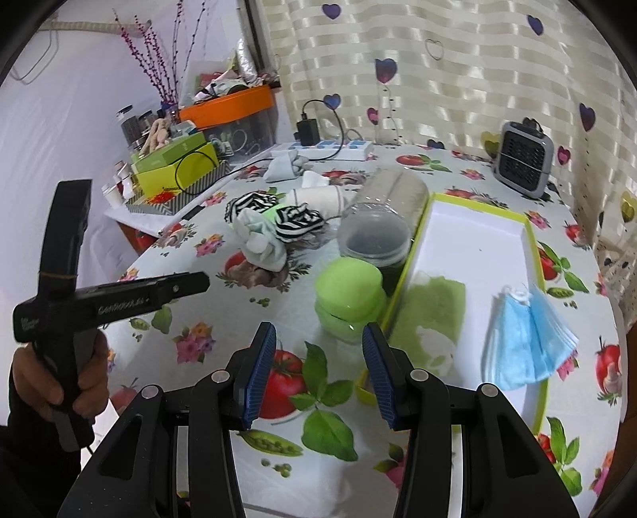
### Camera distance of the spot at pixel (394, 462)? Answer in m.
Roughly 0.129m.

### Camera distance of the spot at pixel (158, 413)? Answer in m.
Roughly 0.054m.

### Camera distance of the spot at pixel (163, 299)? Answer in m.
Roughly 0.140m.

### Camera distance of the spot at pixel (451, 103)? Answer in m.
Roughly 0.399m.

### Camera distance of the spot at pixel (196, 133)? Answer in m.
Roughly 0.546m.

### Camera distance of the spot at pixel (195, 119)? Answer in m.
Roughly 0.566m.

